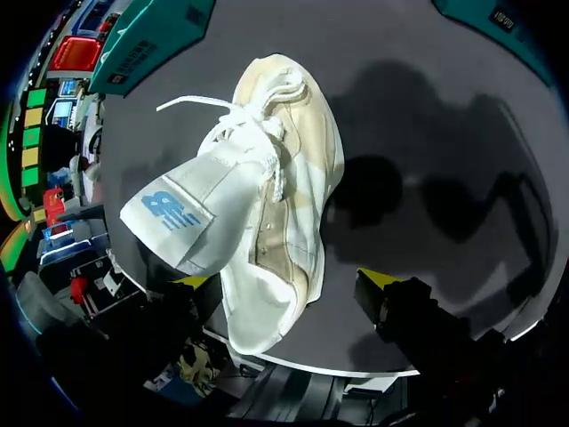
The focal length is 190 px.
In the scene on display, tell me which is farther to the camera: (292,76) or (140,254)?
(140,254)

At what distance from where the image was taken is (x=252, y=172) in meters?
0.110

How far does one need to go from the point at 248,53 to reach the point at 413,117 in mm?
227

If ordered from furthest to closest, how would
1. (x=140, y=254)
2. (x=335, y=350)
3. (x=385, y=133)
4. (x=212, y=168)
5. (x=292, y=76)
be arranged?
(x=140, y=254) > (x=335, y=350) > (x=385, y=133) > (x=292, y=76) > (x=212, y=168)

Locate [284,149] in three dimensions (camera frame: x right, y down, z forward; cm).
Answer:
(-0.1, -4.0, 13.1)

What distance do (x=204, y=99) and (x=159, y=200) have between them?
0.079 m

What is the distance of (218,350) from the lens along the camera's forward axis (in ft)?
4.282

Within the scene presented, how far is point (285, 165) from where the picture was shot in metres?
0.129

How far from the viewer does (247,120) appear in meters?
0.112

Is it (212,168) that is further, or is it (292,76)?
(292,76)

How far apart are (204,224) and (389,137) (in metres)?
0.186

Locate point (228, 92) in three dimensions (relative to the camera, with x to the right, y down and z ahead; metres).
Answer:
(-0.081, -0.156, 0.218)

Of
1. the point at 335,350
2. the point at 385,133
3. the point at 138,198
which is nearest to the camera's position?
the point at 138,198

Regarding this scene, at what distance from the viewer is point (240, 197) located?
0.101m

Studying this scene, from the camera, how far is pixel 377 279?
84mm

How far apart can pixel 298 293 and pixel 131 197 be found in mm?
479

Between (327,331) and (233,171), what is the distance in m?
0.267

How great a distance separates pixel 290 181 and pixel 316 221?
45mm

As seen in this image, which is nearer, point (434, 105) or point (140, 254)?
point (434, 105)

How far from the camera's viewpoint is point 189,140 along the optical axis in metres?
0.256

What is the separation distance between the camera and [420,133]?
0.151 meters

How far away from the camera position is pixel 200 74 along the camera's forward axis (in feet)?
0.749

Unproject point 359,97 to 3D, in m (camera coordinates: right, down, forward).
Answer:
(0.078, -0.115, 0.167)
